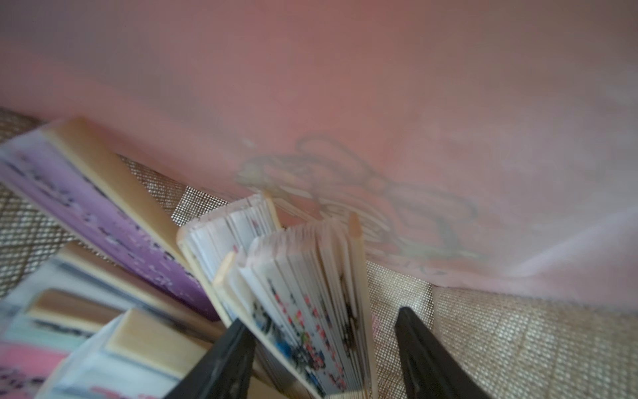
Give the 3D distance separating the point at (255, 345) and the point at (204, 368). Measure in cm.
3.8 centimetres.
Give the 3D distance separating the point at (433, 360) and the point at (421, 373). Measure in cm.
1.2 centimetres.
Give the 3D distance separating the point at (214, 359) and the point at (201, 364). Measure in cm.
0.4 centimetres.
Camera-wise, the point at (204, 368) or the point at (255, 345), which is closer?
The point at (204, 368).
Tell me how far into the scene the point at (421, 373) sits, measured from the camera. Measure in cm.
7.8 centimetres.
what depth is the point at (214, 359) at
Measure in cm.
6.9 centimetres.
